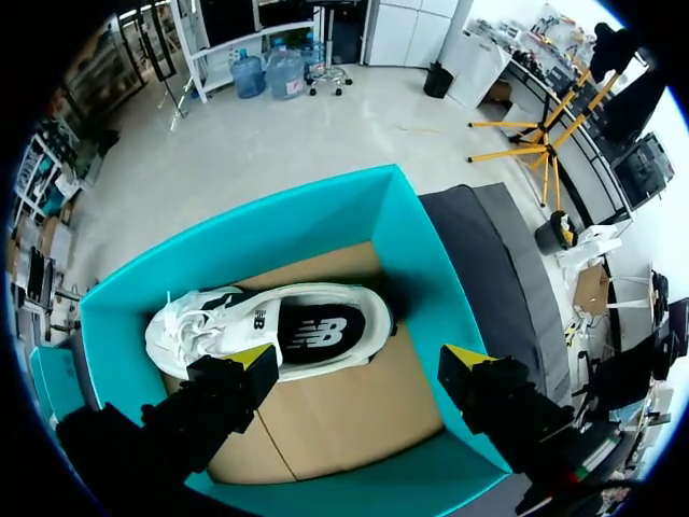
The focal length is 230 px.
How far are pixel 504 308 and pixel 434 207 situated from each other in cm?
19.0

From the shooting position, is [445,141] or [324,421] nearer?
[324,421]

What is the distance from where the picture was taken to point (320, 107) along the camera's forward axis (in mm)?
1401

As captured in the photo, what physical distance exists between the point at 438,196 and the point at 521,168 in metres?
1.896

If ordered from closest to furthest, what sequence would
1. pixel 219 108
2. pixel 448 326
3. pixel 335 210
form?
pixel 448 326
pixel 335 210
pixel 219 108

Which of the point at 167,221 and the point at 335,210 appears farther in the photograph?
the point at 167,221

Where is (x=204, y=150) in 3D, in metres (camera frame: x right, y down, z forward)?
(-1.125, -0.832, 1.195)

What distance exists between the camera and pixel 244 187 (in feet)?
3.761

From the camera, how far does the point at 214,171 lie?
1155mm

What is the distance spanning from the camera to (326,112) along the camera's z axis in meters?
1.389

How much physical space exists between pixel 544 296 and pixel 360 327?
348mm

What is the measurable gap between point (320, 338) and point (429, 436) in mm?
202

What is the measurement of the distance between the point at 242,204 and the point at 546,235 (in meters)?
1.936

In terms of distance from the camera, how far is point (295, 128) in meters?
1.312

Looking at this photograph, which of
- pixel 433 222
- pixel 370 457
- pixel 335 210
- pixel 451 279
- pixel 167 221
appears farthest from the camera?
pixel 167 221

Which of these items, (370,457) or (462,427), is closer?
(462,427)

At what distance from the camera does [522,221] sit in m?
0.345

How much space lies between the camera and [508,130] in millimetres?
1552

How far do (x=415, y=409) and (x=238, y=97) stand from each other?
91.71 inches

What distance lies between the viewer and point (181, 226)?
1.035 meters

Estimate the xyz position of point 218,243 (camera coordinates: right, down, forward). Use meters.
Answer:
(-0.115, -0.017, 0.157)

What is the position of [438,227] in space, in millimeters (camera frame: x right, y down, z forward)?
(115, -54, 310)

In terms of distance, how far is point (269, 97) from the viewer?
1.398 metres
